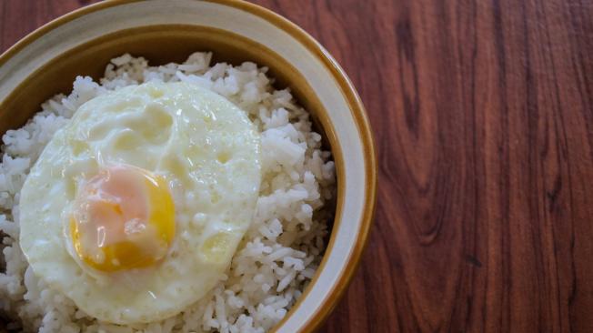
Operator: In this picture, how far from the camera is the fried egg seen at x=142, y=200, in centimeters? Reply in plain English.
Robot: From the lens, the fried egg seen at x=142, y=200 is about 34.2 centimeters away.
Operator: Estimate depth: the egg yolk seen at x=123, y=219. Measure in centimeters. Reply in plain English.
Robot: The egg yolk seen at x=123, y=219 sits 34.1 centimeters from the camera.
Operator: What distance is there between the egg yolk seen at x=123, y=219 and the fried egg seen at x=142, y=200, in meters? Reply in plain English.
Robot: The distance from the egg yolk seen at x=123, y=219 to the fried egg seen at x=142, y=200 is 0.010 meters.
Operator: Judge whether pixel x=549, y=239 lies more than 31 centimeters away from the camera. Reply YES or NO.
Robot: YES
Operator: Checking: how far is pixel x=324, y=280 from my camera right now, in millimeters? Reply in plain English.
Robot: Seen from the camera, pixel x=324, y=280 lies at a depth of 338 millimeters.
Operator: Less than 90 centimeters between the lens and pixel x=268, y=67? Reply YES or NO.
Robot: YES
